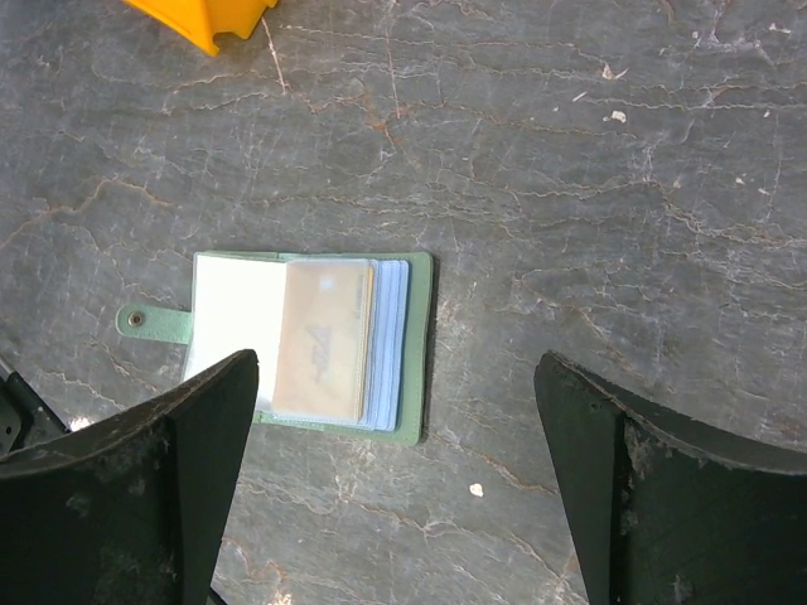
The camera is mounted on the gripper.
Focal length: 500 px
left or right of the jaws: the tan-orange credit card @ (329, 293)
Left.
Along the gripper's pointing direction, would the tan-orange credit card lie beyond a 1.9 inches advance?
Yes.
